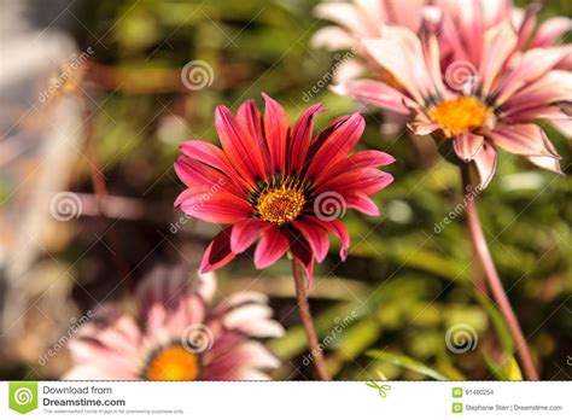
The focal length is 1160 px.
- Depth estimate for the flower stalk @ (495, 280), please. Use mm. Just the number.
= 403
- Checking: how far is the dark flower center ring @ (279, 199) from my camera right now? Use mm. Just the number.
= 382
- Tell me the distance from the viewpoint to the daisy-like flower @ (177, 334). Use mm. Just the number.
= 401
